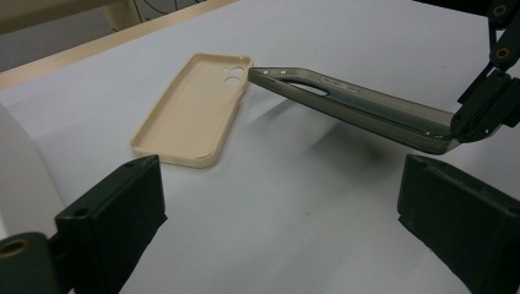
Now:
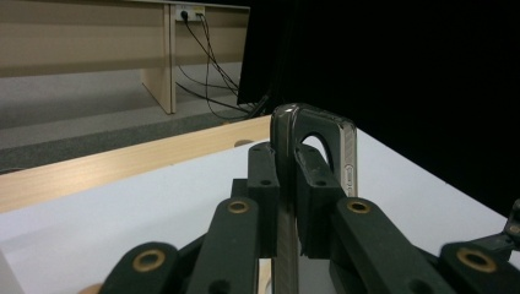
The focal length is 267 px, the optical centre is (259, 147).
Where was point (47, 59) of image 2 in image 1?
out of view
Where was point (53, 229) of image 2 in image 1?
[41, 96]
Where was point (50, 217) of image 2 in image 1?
[35, 89]
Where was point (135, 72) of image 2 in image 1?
[103, 19]
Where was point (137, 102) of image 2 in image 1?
hidden
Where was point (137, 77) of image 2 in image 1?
[107, 23]
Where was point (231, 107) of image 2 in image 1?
hidden
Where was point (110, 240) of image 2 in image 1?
[95, 94]
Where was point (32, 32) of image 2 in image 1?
out of view
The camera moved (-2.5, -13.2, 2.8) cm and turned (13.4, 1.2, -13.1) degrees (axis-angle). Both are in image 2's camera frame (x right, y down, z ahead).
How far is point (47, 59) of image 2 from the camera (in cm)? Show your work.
Match in image 1: out of view, so can't triangulate
Depth by eye ≈ 125.2 cm
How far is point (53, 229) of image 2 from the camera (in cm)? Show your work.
Match in image 1: (41, 96)
Lens distortion: small
Without the rotation = (41, 96) rotated by (-13.4, -1.2, 13.1) degrees = (50, 111)
Disparity in y = 111 - 229 = -118 px
Pixels from centre = 111 - 147 = -36 px
Depth = (focal length * move down - pixels from centre * move ahead) / disparity = (267 * (-13.2) - (-36) * 2.8) / (-118) = (-3524.4 - (-100.8)) / (-118) = -3423.6 / (-118) = 29.0 cm
